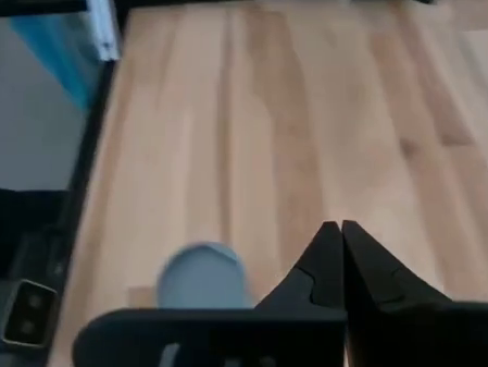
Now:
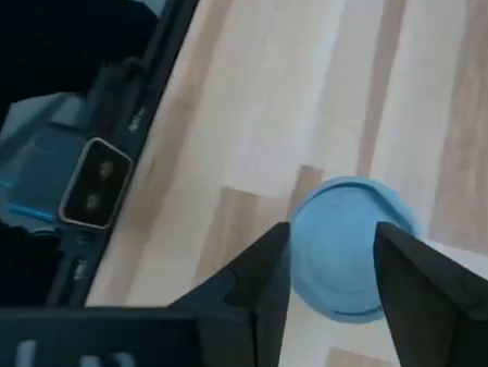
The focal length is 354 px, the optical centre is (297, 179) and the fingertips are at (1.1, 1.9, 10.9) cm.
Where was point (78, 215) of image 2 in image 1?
[18, 337]
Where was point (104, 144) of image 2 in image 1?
[31, 283]
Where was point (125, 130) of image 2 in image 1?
[52, 274]
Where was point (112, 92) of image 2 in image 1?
[35, 248]
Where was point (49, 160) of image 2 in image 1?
out of view
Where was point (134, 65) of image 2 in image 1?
[51, 229]
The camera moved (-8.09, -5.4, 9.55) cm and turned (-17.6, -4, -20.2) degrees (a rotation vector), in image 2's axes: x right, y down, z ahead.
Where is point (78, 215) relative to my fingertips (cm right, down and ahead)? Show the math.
Match in image 1: (18, 337)
Lens distortion: small
Without the rotation = (18, 337) rotated by (17.6, 4, 20.2) degrees = (51, 127)
Disparity in y = 127 - 215 = -88 px
Pixels from centre = 127 - 179 = -52 px
Depth = (focal length * move down - pixels from centre * move ahead) / disparity = (354 * (-5.4) - (-52) * 9.55) / (-88) = (-1911.6 - (-496.6)) / (-88) = -1415 / (-88) = 16.1 cm
Right of the camera = (x - centre x) * depth / focal length = (78 - 297) * 16.1 / 354 = -10.0 cm
Down from the camera = (y - centre y) * depth / focal length = (215 - 179) * 16.1 / 354 = 1.6 cm
Offset = (right, down, depth) - fingertips = (-10.0, 1.6, 16.1) - (1.1, 1.9, 10.9) = (-11.1, -0.3, 5.2) cm
If I closed now, would that point be between the fingertips? no
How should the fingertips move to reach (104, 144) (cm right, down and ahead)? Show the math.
Match in image 1: (31, 283)
Lens distortion: small
Without the rotation = (31, 283) rotated by (17.6, 4, 20.2) degrees = (68, 83)
Disparity in y = 83 - 144 = -61 px
Pixels from centre = 83 - 179 = -96 px
Depth = (focal length * move down - pixels from centre * move ahead) / disparity = (354 * (-5.4) - (-96) * 9.55) / (-61) = (-1911.6 - (-916.8)) / (-61) = -994.8 / (-61) = 16.3 cm
Right of the camera = (x - centre x) * depth / focal length = (104 - 297) * 16.3 / 354 = -8.9 cm
Down from the camera = (y - centre y) * depth / focal length = (144 - 179) * 16.3 / 354 = -1.6 cm
Offset = (right, down, depth) - fingertips = (-8.9, -1.6, 16.3) - (1.1, 1.9, 10.9) = (-10.0, -3.5, 5.4) cm
If I closed now, would that point be between the fingertips? no
